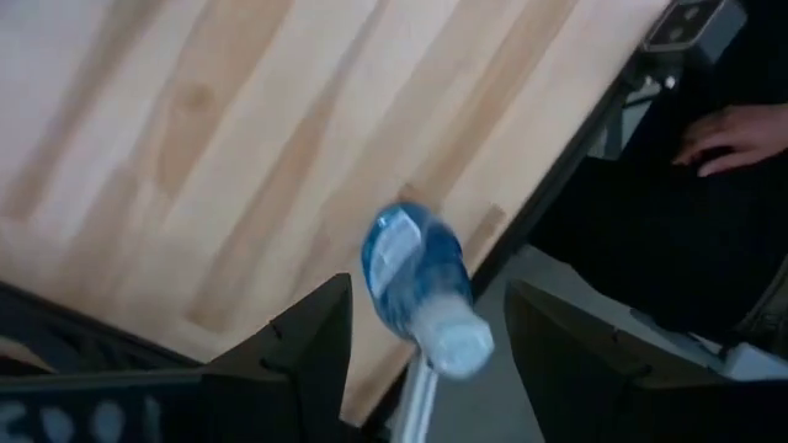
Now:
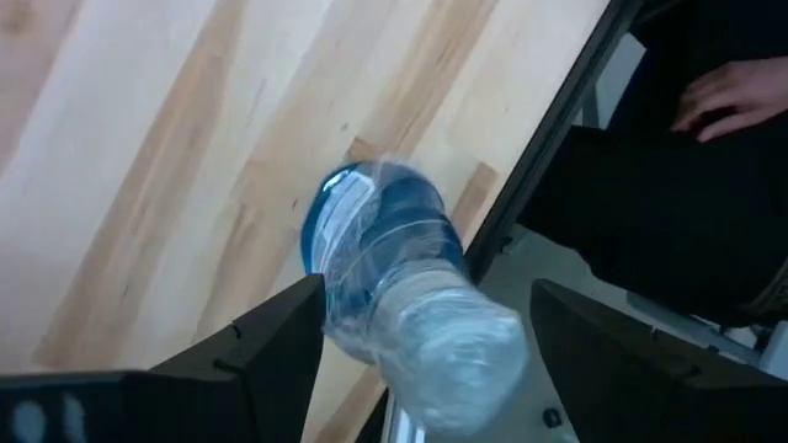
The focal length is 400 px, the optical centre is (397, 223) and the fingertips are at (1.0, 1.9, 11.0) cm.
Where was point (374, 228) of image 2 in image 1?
[422, 270]
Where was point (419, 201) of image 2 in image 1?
[447, 251]
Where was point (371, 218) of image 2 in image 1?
[419, 262]
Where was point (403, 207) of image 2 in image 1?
[438, 253]
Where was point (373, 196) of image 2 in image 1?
[421, 241]
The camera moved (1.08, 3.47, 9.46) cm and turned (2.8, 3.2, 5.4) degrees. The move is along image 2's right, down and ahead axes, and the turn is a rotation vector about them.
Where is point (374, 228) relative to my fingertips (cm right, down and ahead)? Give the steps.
In image 1: (422, 270)
Lens distortion: small
Corrected for the turn = (422, 270) rotated by (-2.8, -3.2, -5.4) degrees = (405, 288)
Parallax in y = 288 - 228 = 60 px
Pixels from centre = 288 - 223 = 65 px
Depth = (focal length · move down - pixels from centre · move ahead) / parallax = (400 · 3.47 - 65 · 9.46) / 60 = (1388 - 614.9) / 60 = 773.1 / 60 = 12.9 cm
Right of the camera = (x - centre x) · depth / focal length = (374 - 397) · 12.9 / 400 = -0.7 cm
Down from the camera = (y - centre y) · depth / focal length = (228 - 223) · 12.9 / 400 = 0.2 cm
Offset = (right, down, depth) - fingertips = (-0.7, 0.2, 12.9) - (1.0, 1.9, 11.0) = (-1.7, -1.7, 1.9) cm
Would the fingertips close on that exact spot? no
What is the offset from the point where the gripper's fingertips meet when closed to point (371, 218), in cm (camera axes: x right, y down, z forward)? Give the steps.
In image 1: (419, 262)
Lens distortion: small
Corrected for the turn = (419, 262) rotated by (-2.8, -3.2, -5.4) degrees = (401, 281)
Parallax in y = 281 - 218 = 63 px
Pixels from centre = 281 - 223 = 58 px
Depth = (focal length · move down - pixels from centre · move ahead) / parallax = (400 · 3.47 - 58 · 9.46) / 63 = (1388 - 548.68) / 63 = 839.32 / 63 = 13.3 cm
Right of the camera = (x - centre x) · depth / focal length = (371 - 397) · 13.3 / 400 = -0.9 cm
Down from the camera = (y - centre y) · depth / focal length = (218 - 223) · 13.3 / 400 = -0.2 cm
Offset = (right, down, depth) - fingertips = (-0.9, -0.2, 13.3) - (1.0, 1.9, 11.0) = (-1.9, -2.1, 2.3) cm
Would the fingertips close on that exact spot? no
